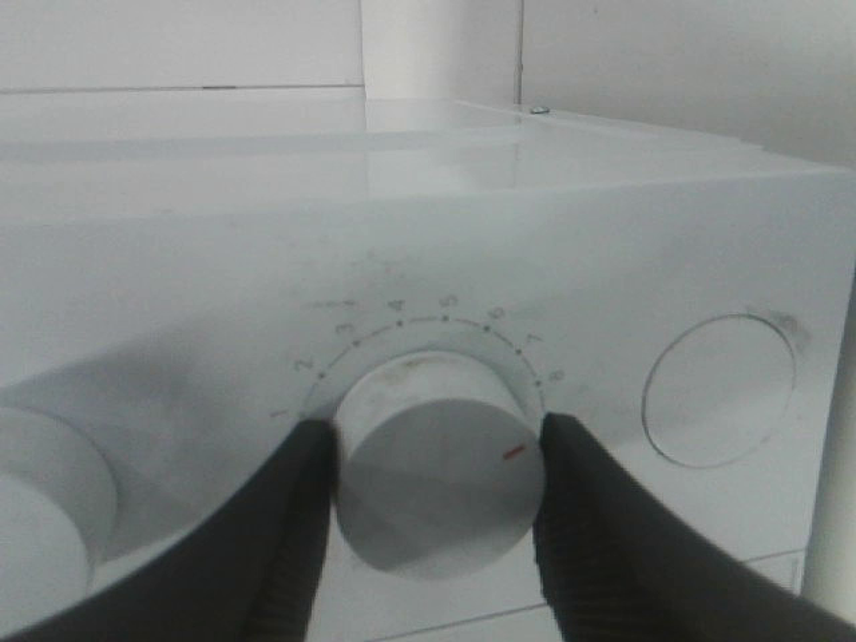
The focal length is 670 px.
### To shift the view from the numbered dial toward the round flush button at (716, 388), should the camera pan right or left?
Right

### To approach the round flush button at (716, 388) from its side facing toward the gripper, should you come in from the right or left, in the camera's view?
Left

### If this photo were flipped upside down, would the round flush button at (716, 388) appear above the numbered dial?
No

